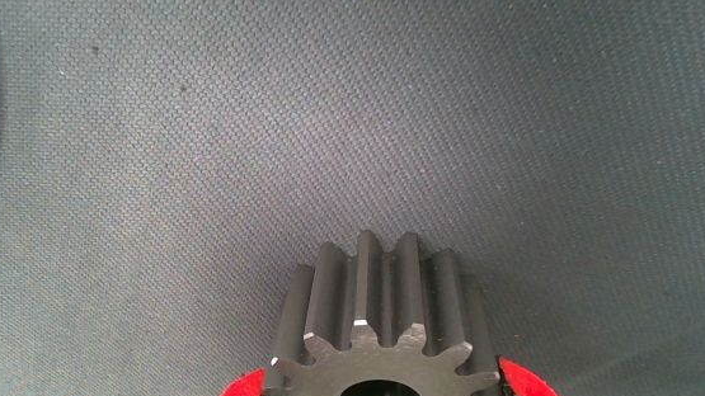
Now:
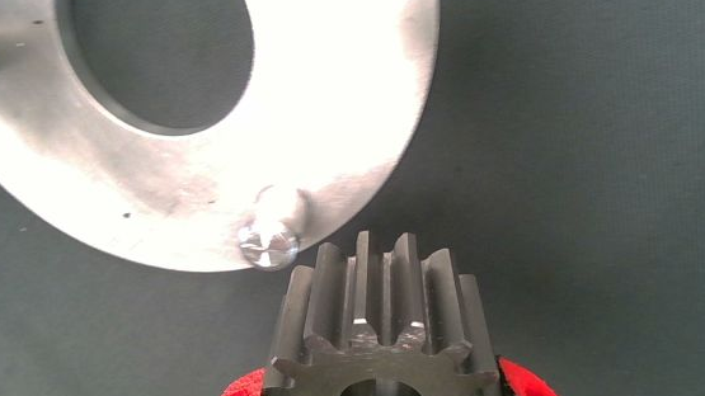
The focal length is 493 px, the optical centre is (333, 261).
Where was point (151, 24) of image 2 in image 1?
out of view
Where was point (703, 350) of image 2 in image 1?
[621, 286]
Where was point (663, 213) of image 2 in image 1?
[470, 58]
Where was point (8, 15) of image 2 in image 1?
out of view
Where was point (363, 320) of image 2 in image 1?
moved
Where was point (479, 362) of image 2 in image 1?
on the gripper
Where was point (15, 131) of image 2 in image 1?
out of view
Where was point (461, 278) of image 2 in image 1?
on the gripper
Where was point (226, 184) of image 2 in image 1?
out of view
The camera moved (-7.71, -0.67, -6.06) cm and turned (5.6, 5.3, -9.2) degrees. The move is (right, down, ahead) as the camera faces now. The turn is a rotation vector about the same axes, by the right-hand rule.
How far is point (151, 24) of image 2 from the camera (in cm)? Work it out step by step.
Match in image 1: out of view, so can't triangulate
Depth ≈ 12.9 cm
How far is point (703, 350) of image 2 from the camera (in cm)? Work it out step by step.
Match in image 1: (621, 286)
Lens distortion: small
With the camera's turn undone = (621, 286) rotated by (-5.6, -5.3, 9.2) degrees = (555, 373)
Shift in x = 555 - 703 = -148 px
Pixels from centre = 555 - 333 = 222 px
Depth = (focal length · move right - pixels from centre · move ahead) / shift = (493 · (-7.71) - 222 · (-6.06)) / (-148) = (-3801.03 - (-1345.32)) / (-148) = -2455.71 / (-148) = 16.6 cm
